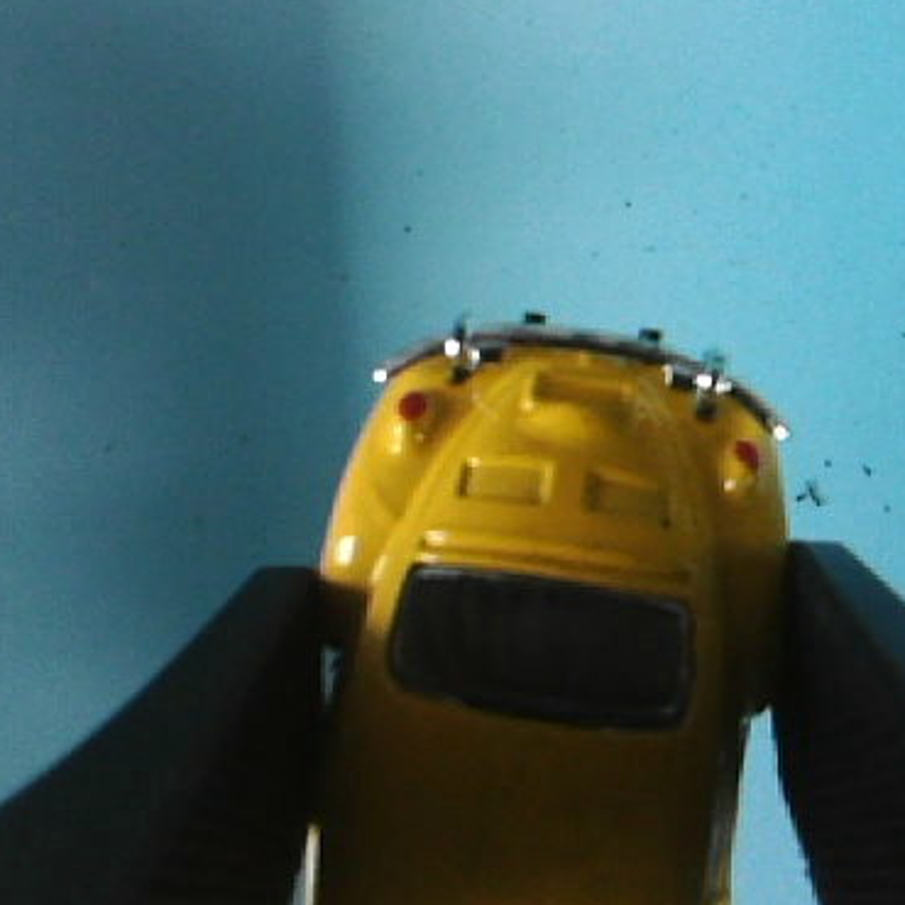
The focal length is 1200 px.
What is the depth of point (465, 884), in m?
0.096
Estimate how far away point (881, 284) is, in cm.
23.3
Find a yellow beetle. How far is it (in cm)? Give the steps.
Position in the image: (556, 544)
Endpoints: (338, 637), (771, 651)
Size in the image = sqrt((771 - 338)^2 + (651 - 637)^2) = 433 px
Real size: about 3.9 cm
Depth = focal length * real size / size in the image = 1200 * 3.9 / 433 = 10.8 cm
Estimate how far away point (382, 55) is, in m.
0.240
